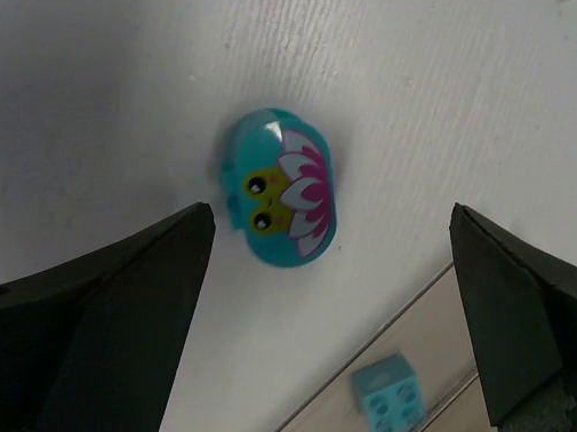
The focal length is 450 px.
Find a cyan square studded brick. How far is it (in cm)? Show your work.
Position in the image: (386, 386)
Endpoints: (361, 410), (418, 386)
Size in the image = √((418 − 361)² + (410 − 386)²) = 62 px
Actual size ≈ 3.3 cm
Depth = focal length × actual size ÷ size in the image = 450 × 3.3 ÷ 62 = 24.0 cm
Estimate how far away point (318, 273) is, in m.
0.228
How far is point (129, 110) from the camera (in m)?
0.181
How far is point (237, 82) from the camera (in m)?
0.192
